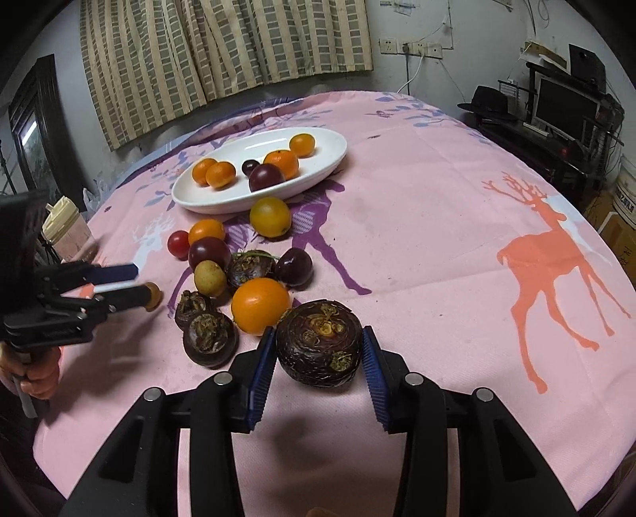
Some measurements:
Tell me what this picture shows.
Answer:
A black two-jawed gripper is at a dark round fruit on a printed cloth-covered table, with more fruit and a white plate nearby and a second gripper at the left.
Is the pink tablecloth at (437, 238) nearer to the point the photo was taken from than the surface at (124, 197)? (yes/no)
Answer:
yes
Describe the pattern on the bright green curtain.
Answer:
The curtain isn't bright green; it is beige with a pattern of stripes and small blocks.
Which has the larger distance to the camera, the surface at (482, 144) or the surface at (370, 243)?
Answer:
the surface at (482, 144)
14 centimetres: is the surface at (349, 344) farther than that from the camera? (yes/no)
Answer:
no
Compared with the orange at (260, 305), is the surface at (359, 184) closer to the camera? (yes/no)
Answer:
no
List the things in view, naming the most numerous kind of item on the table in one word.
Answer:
Fruit
